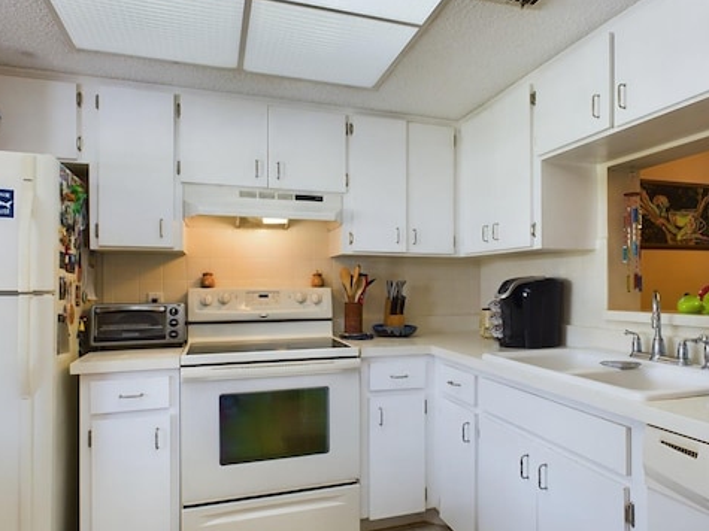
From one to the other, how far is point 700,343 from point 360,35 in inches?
68.4

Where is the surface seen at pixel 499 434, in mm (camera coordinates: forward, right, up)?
(2002, 580, -673)

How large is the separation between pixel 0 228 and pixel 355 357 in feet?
4.92

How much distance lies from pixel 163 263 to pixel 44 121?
0.88m

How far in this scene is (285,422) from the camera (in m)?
2.44

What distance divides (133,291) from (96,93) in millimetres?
1026

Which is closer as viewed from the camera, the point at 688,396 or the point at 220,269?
the point at 688,396

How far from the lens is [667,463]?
1192mm

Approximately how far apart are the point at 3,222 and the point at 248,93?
1273 millimetres

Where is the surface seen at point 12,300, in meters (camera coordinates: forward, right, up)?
(1.94, -1.22, -0.12)

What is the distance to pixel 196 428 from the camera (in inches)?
91.0

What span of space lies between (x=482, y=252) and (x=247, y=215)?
4.22 ft

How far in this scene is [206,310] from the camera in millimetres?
2856

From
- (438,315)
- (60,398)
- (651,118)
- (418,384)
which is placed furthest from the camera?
(438,315)

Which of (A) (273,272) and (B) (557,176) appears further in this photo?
(A) (273,272)

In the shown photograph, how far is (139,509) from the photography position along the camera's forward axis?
89.3 inches

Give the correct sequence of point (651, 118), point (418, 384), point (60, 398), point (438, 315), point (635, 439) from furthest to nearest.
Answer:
1. point (438, 315)
2. point (418, 384)
3. point (60, 398)
4. point (651, 118)
5. point (635, 439)

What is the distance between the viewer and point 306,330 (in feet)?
9.79

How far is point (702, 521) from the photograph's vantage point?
3.67ft

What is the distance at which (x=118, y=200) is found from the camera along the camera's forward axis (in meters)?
2.55

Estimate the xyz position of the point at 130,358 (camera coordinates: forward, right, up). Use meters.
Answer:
(2.28, -0.95, -0.40)

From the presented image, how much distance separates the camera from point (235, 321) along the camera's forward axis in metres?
2.89

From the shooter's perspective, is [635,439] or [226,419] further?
[226,419]
